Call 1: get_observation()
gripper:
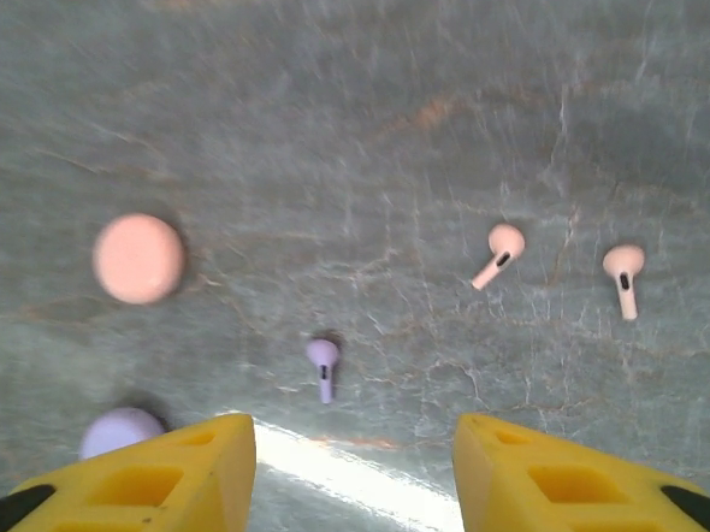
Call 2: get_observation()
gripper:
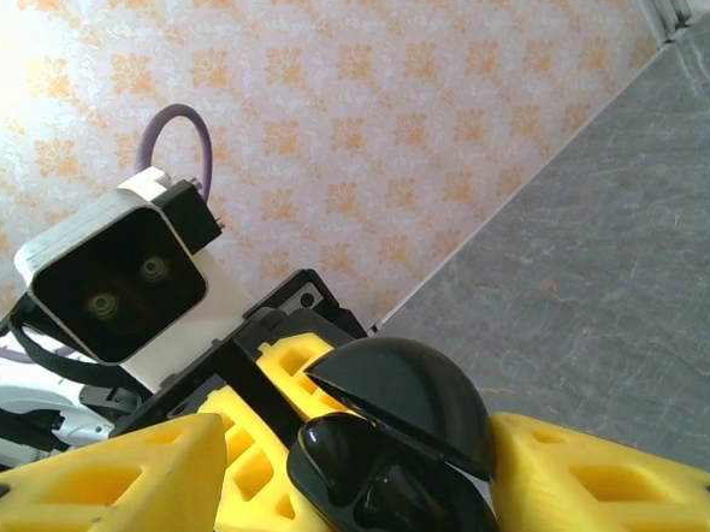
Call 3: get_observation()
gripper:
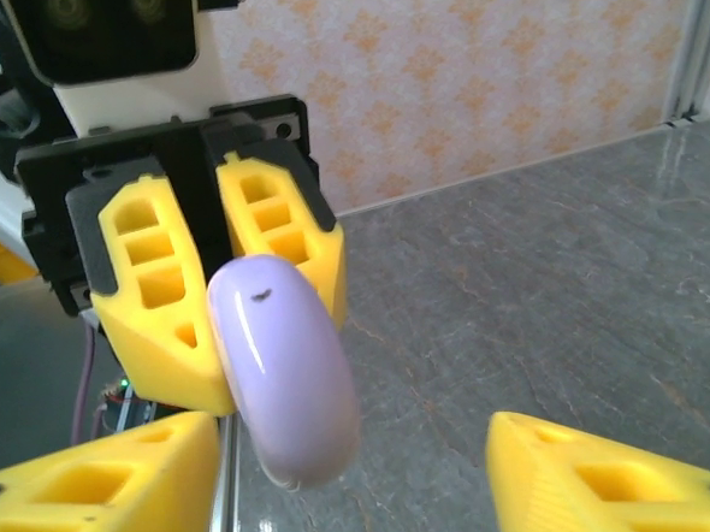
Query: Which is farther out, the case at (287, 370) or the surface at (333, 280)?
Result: surface at (333, 280)
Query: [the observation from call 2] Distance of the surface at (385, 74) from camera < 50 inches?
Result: Yes
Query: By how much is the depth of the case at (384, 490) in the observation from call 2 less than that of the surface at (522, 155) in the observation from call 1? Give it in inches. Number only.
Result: 5.3
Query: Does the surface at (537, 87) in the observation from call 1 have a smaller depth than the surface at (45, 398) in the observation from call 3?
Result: Yes
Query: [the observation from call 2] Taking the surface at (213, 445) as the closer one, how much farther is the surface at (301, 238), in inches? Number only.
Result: 24.5
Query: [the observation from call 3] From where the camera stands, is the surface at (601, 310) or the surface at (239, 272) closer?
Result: surface at (239, 272)
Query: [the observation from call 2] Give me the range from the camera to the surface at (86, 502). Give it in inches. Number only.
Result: 2.8
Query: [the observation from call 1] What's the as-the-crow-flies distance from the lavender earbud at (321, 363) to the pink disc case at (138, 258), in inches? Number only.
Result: 4.4
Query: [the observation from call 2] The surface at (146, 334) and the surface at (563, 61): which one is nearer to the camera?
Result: surface at (146, 334)
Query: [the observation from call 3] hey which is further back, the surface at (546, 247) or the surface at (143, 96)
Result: surface at (546, 247)
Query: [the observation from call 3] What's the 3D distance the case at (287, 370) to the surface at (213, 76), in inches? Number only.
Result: 4.5
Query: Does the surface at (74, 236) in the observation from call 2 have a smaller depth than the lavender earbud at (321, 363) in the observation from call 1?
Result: Yes
